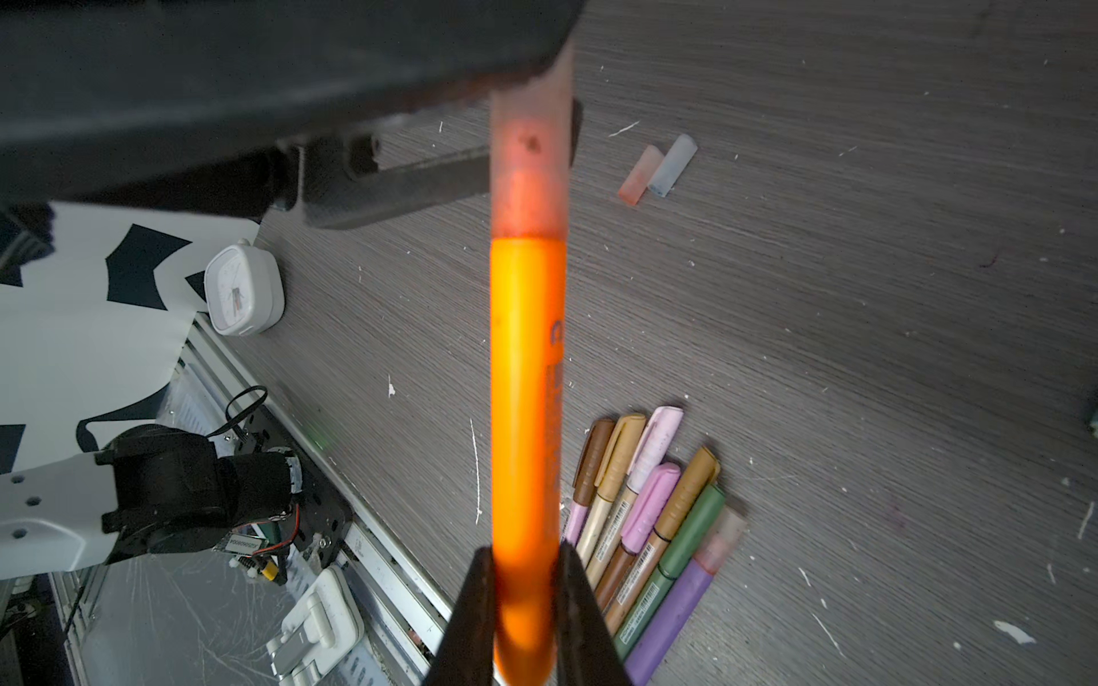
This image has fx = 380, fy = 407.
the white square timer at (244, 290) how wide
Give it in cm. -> 9.9 cm
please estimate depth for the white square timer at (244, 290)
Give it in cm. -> 44.4 cm
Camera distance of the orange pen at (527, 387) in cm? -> 7.4 cm
